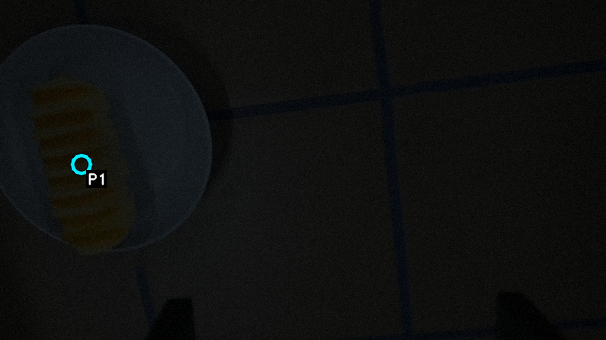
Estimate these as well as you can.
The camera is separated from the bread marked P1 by forty-one centimetres.
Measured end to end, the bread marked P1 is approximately fifteen centimetres.
